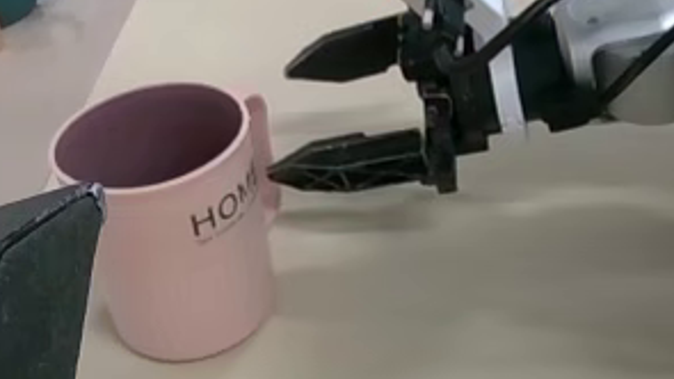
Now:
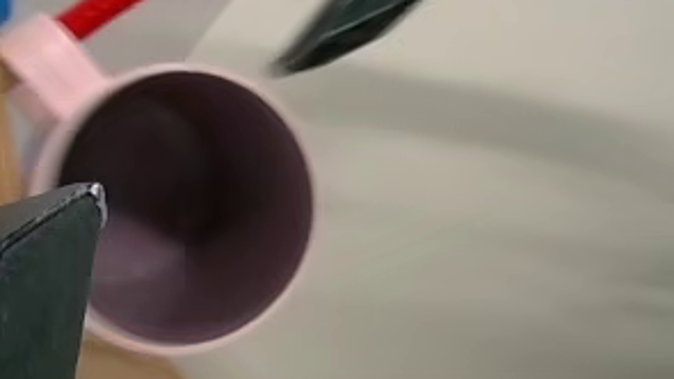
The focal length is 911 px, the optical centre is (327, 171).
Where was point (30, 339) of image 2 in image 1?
on the gripper
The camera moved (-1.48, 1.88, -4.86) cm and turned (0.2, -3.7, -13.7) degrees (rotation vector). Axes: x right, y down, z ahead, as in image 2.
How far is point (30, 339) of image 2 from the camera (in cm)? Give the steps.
In image 1: it moves with the camera, so can't triangulate
Depth by eye ≈ 8.1 cm
